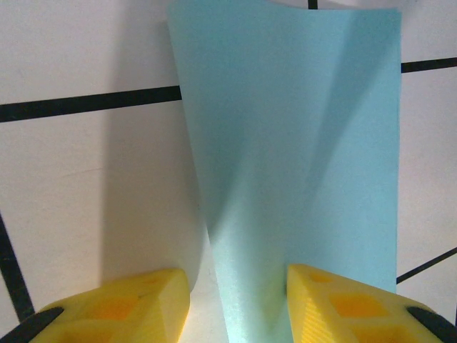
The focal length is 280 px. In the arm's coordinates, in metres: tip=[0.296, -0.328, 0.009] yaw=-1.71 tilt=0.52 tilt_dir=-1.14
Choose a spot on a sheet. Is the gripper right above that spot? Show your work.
Sheet: pixel (300, 143)
Where the gripper would land: (228, 272)
Error right in the picture ≈ 0.027 m
Error up in the picture ≈ 0.043 m
Picture right, in the arm's axes = (cos(yaw), sin(yaw)) = (cos(-1.71), sin(-1.71)) = (-0.139, -0.990)
Picture up, in the arm's axes = (-sin(yaw), cos(yaw)) = (0.990, -0.139)
Move = error right × picture right + error up × picture up = 0.027 × (-0.139, -0.990) + 0.043 × (0.990, -0.139) = (0.039, -0.033) m
Goal = tip + move = (0.296, -0.328) + (0.039, -0.033) = (0.335, -0.361) m
Distance to move = √(0.039² + (-0.033)²) = 0.051 m
Lined up (within 0.02 m)? 0.051 ≥ 0.02, so no
